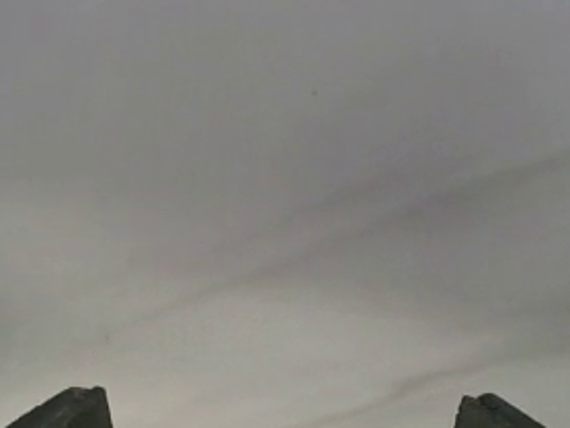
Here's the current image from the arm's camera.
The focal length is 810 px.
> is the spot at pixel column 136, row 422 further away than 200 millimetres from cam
yes
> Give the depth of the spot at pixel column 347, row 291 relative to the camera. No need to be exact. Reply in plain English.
It's 247 millimetres away.
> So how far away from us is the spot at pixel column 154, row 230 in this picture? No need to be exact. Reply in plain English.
I'd estimate 262 millimetres.
